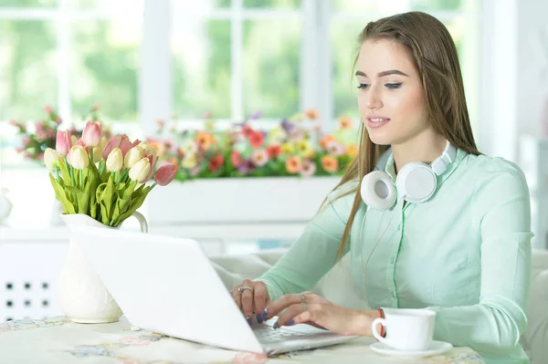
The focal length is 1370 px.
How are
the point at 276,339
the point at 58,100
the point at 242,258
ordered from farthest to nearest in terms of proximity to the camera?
the point at 58,100, the point at 242,258, the point at 276,339

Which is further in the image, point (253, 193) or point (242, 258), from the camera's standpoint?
point (253, 193)

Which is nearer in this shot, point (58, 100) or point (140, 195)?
point (140, 195)

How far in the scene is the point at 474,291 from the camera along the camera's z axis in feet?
9.05

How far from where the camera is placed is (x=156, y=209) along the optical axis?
552 centimetres

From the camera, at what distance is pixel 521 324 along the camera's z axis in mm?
2359

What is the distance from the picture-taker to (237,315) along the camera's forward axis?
1949mm

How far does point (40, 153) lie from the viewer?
5.16m

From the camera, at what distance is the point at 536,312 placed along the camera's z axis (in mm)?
3224

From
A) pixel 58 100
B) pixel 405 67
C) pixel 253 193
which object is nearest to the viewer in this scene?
pixel 405 67

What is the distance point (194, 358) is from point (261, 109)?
19.5 ft

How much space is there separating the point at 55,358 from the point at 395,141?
39.3 inches

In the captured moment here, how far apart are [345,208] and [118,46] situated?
16.5 ft

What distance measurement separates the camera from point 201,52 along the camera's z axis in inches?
310

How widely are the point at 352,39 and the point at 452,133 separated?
204 inches

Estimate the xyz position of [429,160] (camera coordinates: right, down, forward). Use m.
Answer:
(0.32, -0.05, 2.86)

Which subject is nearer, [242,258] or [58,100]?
[242,258]

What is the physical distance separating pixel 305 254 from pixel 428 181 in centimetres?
40

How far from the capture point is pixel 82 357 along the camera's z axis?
208cm

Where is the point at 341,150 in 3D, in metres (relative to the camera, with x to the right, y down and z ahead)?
(0.28, -0.13, 5.74)

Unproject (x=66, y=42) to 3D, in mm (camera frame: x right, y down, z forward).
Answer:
(-1172, -788, 7726)

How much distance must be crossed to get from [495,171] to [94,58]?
5.47 metres

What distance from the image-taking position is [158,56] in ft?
25.1
